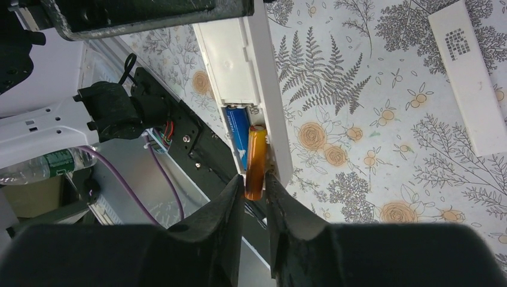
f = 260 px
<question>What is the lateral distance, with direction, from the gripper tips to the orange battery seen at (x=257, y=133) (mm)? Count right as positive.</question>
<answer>2</answer>
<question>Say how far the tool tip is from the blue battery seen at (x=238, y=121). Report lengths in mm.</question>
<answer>35</answer>
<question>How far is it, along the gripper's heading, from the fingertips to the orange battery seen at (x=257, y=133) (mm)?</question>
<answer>9</answer>
